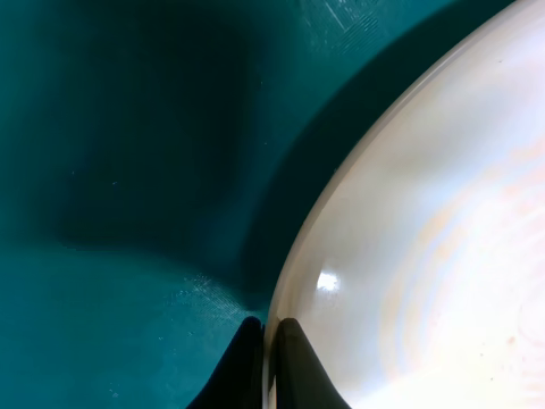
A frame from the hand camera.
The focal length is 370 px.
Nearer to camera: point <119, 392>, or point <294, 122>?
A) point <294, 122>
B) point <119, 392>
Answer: A
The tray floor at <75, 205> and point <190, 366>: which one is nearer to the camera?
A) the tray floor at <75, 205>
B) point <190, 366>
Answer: A
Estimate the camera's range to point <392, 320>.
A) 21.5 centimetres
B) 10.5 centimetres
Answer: B
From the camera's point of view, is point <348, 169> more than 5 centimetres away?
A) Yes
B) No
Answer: A
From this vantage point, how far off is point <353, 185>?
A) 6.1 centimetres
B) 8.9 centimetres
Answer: B
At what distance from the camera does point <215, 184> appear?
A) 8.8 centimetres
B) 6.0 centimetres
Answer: A
